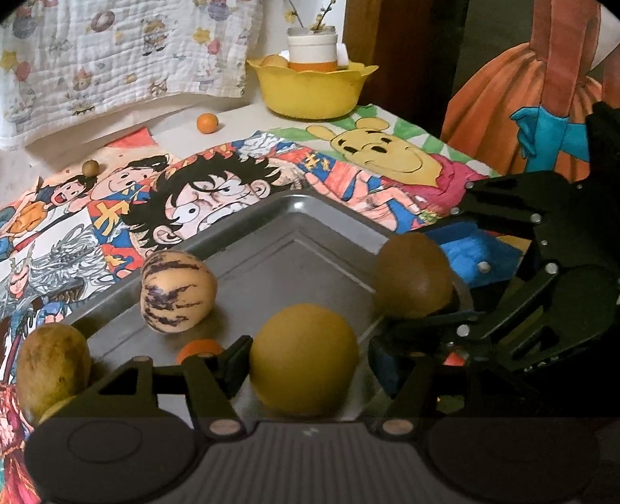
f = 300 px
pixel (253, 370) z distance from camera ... 12.3 centimetres
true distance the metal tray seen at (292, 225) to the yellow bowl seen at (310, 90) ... 26.1 centimetres
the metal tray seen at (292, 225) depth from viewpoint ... 26.4 centimetres
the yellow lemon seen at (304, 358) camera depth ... 11.8 centimetres
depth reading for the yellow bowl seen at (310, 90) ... 39.9 centimetres
